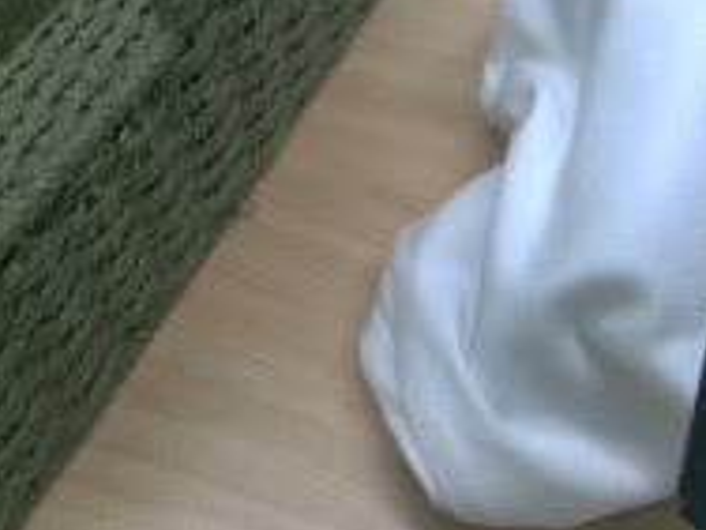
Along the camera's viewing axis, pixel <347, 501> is 19.6 cm out.
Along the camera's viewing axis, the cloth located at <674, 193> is 17.3 cm out.
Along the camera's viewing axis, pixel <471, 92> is 28.5 cm out.
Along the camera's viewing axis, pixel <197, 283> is 23.1 cm out.
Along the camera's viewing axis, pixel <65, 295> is 17.5 cm out.
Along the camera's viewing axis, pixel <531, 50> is 23.8 cm out.
